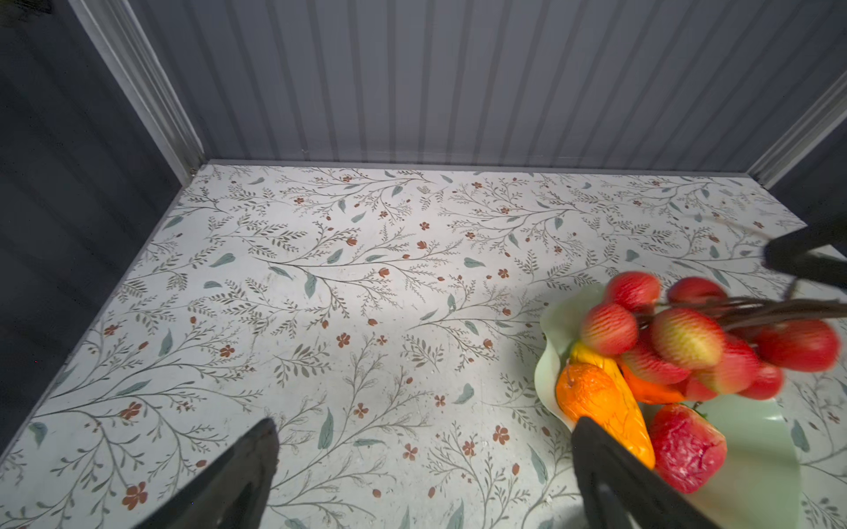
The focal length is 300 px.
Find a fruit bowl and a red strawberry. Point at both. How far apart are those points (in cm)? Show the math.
Fruit bowl: pixel (751, 494), depth ~ 24.7 cm
Red strawberry: pixel (610, 325), depth ~ 22.9 cm
Gap across the image ~ 18.7 cm
Depth gap = 24.7 - 22.9 = 1.8 cm
Distance = sqrt(gap across the image**2 + depth gap**2) = sqrt(18.7**2 + 1.8**2) = 18.8 cm
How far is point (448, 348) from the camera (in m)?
0.355
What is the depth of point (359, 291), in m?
0.394
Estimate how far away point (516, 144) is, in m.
0.599
